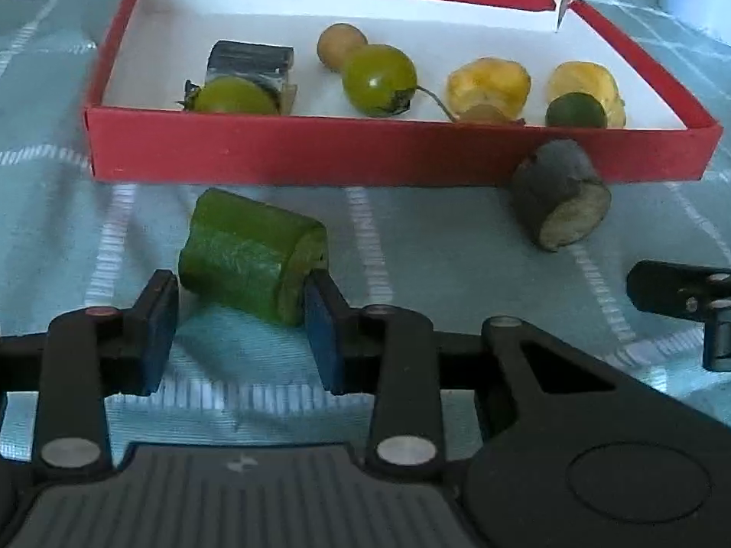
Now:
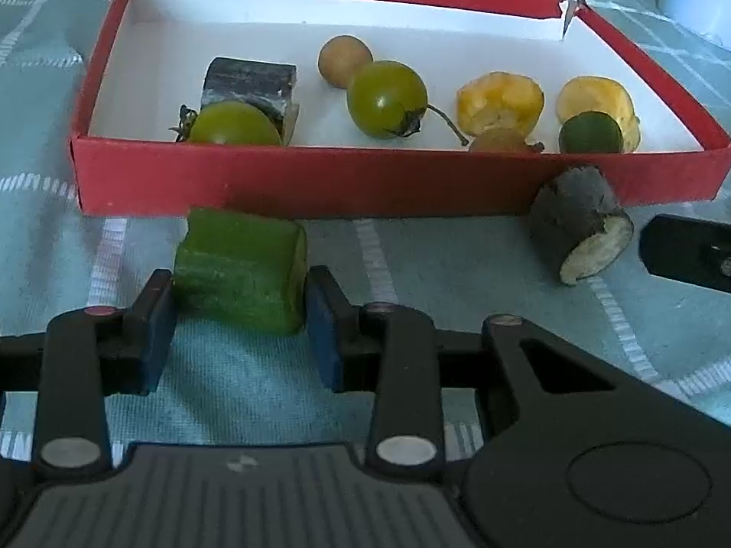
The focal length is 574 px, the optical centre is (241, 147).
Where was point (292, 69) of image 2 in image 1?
[290, 50]
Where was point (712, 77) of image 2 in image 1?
[707, 69]
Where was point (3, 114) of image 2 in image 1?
[22, 94]
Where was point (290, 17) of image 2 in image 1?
[293, 9]
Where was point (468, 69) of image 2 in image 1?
[459, 56]
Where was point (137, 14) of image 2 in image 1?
[147, 5]
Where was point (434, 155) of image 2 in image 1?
[420, 126]
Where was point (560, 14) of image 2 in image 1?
[554, 6]
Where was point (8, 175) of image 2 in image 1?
[27, 146]
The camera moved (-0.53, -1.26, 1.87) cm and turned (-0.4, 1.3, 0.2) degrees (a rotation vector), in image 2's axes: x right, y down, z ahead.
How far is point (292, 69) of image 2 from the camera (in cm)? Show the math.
Match in image 1: (290, 50)
Lens distortion: small
With the camera's turn undone = (290, 50) rotated by (0.4, -1.3, -0.2) degrees = (277, 46)
Disparity in y = 46 - 69 = -23 px
Pixels from centre = 46 - 147 = -101 px
Depth = (focal length · move down - pixels from centre · move ahead) / disparity = (574 · (-1.26) - (-101) · 1.87) / (-23) = (-723.24 - (-188.87)) / (-23) = -534.37 / (-23) = 23.2 cm
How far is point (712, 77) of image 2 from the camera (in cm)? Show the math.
Match in image 1: (707, 69)
Lens distortion: too large to triangulate
Depth ≈ 38.9 cm
